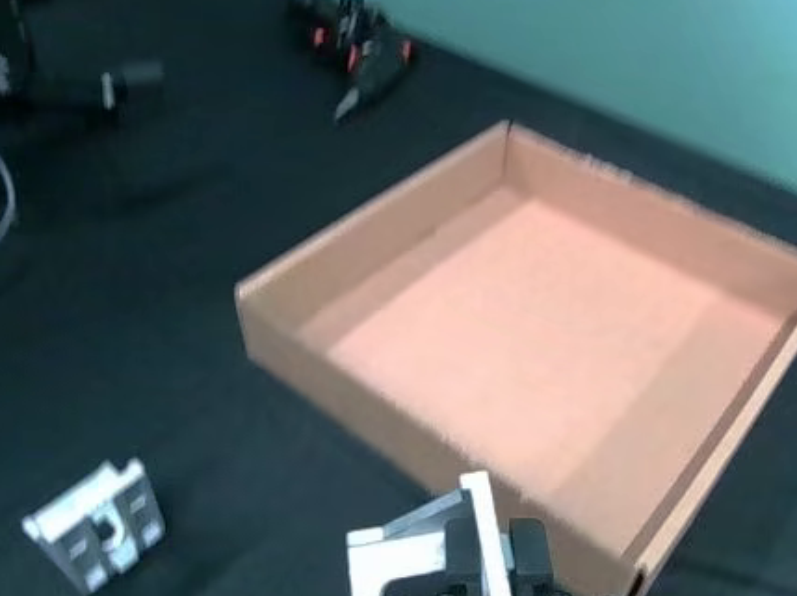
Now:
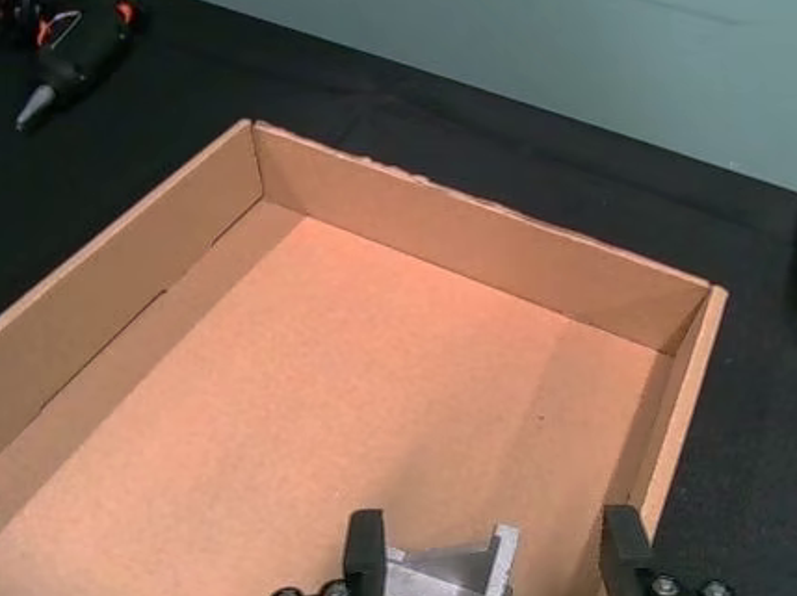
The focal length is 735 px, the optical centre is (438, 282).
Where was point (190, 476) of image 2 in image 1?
[452, 336]
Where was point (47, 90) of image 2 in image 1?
[354, 95]
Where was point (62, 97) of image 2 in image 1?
[362, 102]
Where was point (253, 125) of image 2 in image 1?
[510, 124]
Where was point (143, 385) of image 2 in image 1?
[421, 282]
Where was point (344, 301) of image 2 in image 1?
[556, 256]
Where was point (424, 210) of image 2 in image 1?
[622, 201]
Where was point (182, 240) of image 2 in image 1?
[451, 199]
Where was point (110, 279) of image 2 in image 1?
[411, 210]
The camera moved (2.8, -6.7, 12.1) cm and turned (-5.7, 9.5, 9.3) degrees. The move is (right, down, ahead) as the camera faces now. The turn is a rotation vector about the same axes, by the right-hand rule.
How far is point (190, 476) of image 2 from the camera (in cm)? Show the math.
Match in image 1: (452, 336)
Lens distortion: small
Without the rotation = (452, 336) rotated by (5.7, -9.5, -9.3) degrees = (333, 270)
Shift in y = 270 − 476 = -206 px
Pixels from centre = 270 − 282 = -12 px
Depth = (focal length × move down − pixels from centre × move ahead) / shift = (735 × (-6.7) − (-12) × 12.1) / (-206) = (-4924.5 − (-145.2)) / (-206) = -4779.3 / (-206) = 23.2 cm
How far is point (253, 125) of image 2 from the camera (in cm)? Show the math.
Match in image 1: (510, 124)
Lens distortion: small
Without the rotation = (510, 124) rotated by (5.7, -9.5, -9.3) degrees = (355, 46)
Shift in x = 355 − 253 = 102 px
Pixels from centre = 355 − 438 = -83 px
Depth = (focal length × move right − pixels from centre × move ahead) / shift = (735 × 2.8 − (-83) × 12.1) / 102 = (2058 − (-1004.3)) / 102 = 3062.3 / 102 = 30.0 cm
